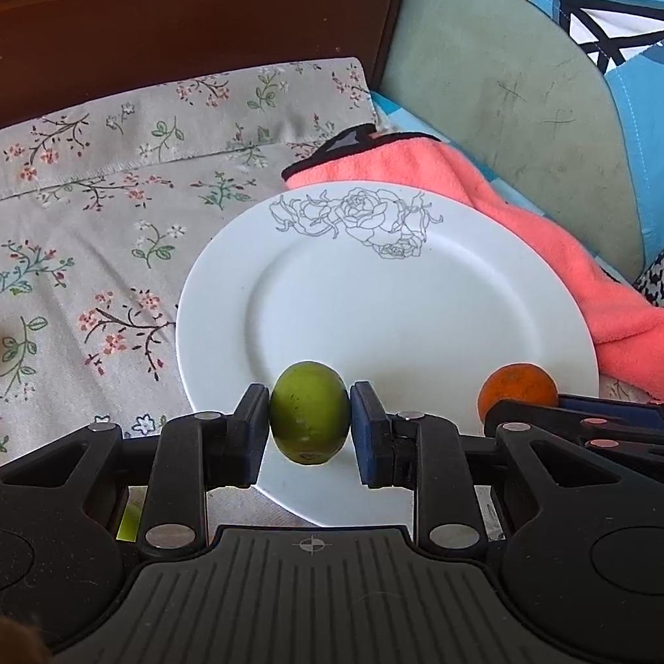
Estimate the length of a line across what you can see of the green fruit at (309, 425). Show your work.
Physical span ≈ 3.2 cm
Endpoints: (309, 362), (309, 464)
Apparent span = 464 - 362 = 102 px
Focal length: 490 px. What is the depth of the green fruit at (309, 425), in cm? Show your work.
Distance = focal length × physical span / apparent span = 490 × 3.2 / 102 = 15.4 cm
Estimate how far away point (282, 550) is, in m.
0.056
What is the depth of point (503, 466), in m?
0.086
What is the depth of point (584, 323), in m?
0.228
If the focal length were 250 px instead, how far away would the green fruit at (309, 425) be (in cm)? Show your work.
Distance = focal length × physical span / apparent span = 250 × 3.2 / 102 = 7.8 cm
